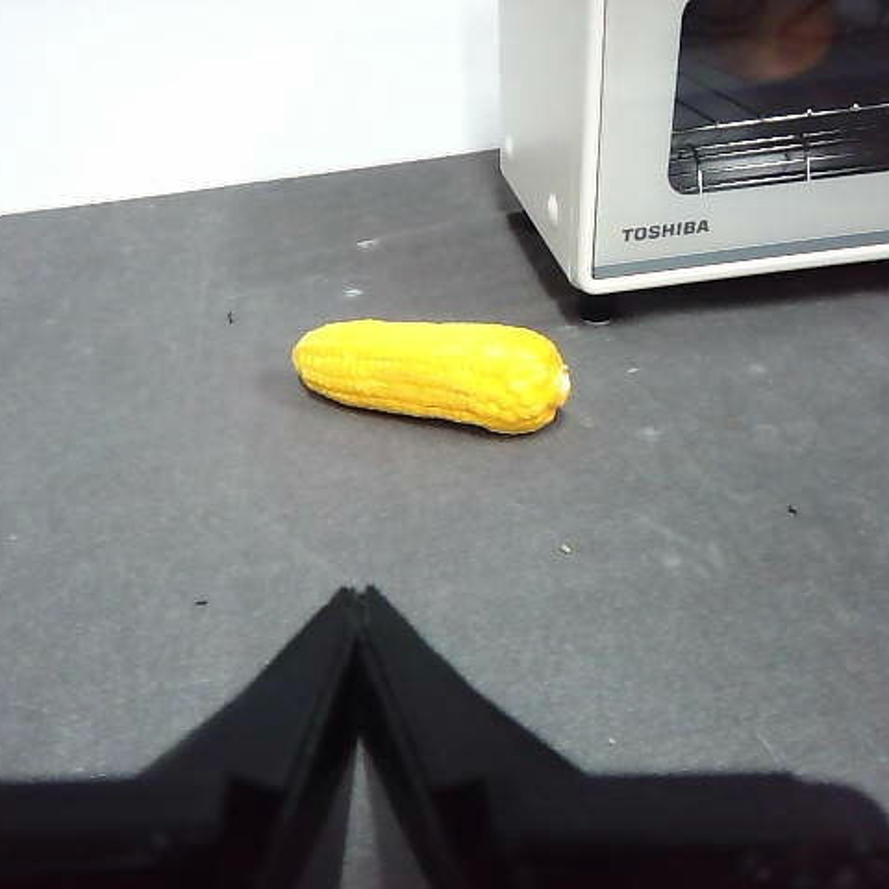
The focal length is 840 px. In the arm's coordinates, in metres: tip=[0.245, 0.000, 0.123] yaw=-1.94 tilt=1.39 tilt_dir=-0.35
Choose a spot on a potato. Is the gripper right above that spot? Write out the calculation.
Potato: at (786, 36)
Going straight down, the gripper lands: below the image
Offset right in the image ≈ 0.185 m
Offset up in the image ≈ 0.301 m
Image right, in the arm's axes = (cos(yaw), sin(yaw)) = (cos(-1.94), sin(-1.94)) = (-0.361, -0.933)
Image up, in the arm's axes = (-sin(yaw), cos(yaw)) = (0.933, -0.361)
Move = offset right × image right + offset up × image up = 0.185 × (-0.361, -0.933) + 0.301 × (0.933, -0.361) = (0.214, -0.281) m
New position = tip + move = (0.245, 0.000) + (0.214, -0.281) = (0.459, -0.281) m
Distance to move = √(0.214² + (-0.281)²) = 0.353 m
Lined up (within 0.02 m)? 0.353 ≥ 0.02, so no
